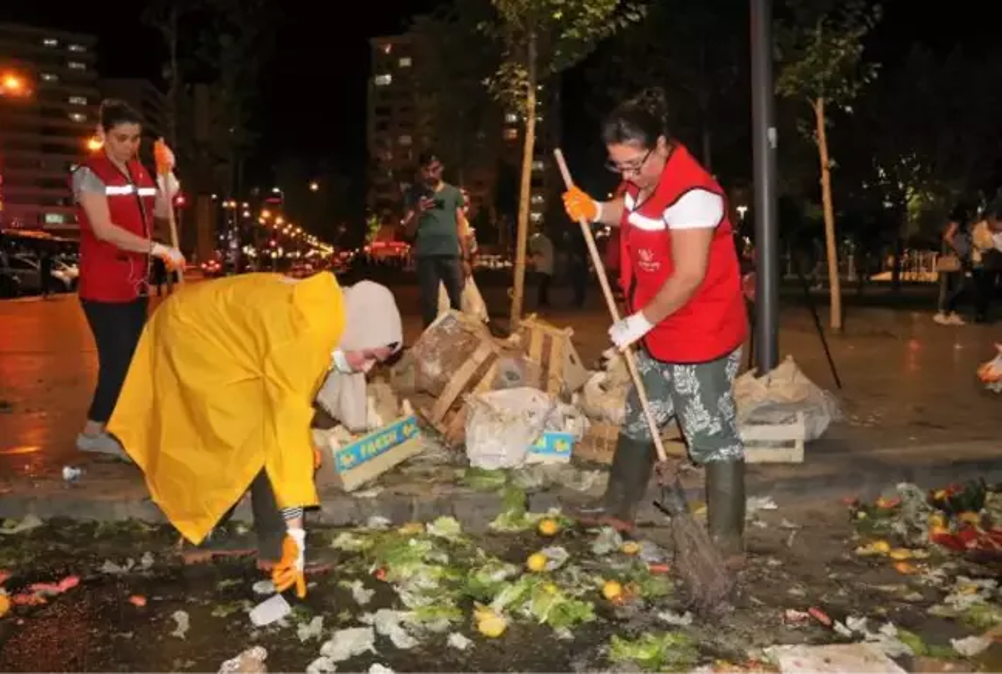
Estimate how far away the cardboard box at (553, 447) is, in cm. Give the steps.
Endpoints: (529, 447), (573, 447)
True size: about 25.9 cm
Apparent size = 573 - 529 = 44 px
Focal length: about 1080 px
Depth = focal length * true size / apparent size = 1080 * 25.9 / 44 = 635.7 cm
